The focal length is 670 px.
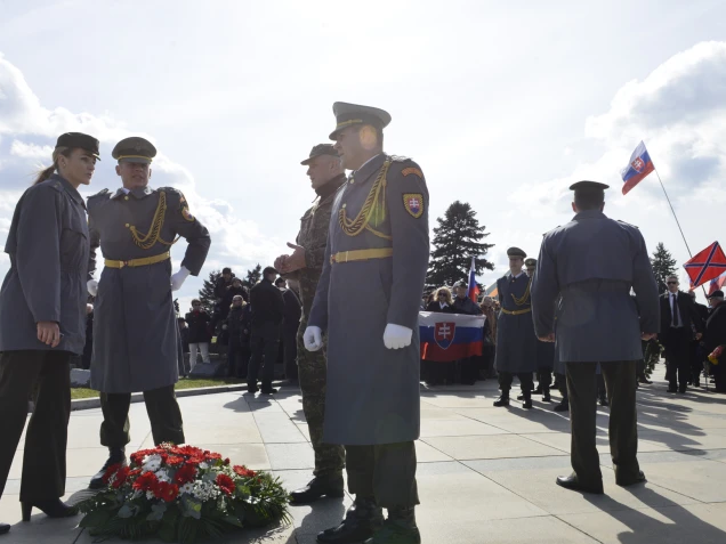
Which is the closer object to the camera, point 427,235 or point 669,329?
point 427,235

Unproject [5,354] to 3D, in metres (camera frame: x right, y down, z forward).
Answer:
(-1.93, 0.44, 3.66)

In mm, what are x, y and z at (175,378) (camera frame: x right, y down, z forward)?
(-1207, 684, 4334)

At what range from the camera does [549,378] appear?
9936mm

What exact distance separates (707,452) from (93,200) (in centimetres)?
541

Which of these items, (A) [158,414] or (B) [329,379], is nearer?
(B) [329,379]

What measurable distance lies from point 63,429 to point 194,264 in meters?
1.36

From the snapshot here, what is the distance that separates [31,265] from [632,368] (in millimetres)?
3851

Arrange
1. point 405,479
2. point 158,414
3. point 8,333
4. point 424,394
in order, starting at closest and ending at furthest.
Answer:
point 405,479
point 8,333
point 158,414
point 424,394

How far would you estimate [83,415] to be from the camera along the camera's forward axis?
816 centimetres

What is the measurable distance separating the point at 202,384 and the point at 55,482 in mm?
8756

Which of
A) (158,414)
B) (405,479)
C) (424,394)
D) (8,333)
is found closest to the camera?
(405,479)

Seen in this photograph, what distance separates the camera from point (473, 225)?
67260 mm

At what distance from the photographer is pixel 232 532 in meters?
3.44

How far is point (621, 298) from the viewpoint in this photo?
4.60m

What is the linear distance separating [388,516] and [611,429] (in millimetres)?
2181

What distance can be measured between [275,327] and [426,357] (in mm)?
3377

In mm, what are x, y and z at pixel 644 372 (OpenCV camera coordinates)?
(5844, 2086, 13703)

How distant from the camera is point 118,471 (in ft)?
11.7

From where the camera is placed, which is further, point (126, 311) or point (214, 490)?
point (126, 311)

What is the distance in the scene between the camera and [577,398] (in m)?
4.51

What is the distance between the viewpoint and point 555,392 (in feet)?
39.4

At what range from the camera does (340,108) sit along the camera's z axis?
139 inches
